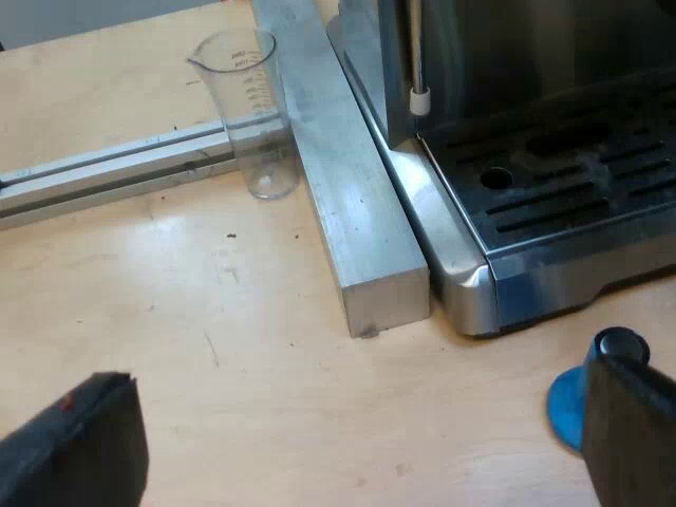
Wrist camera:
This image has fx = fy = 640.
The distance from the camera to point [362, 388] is 371 mm.
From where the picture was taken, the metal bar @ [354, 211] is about 393 mm away.
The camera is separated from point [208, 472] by 349 mm.
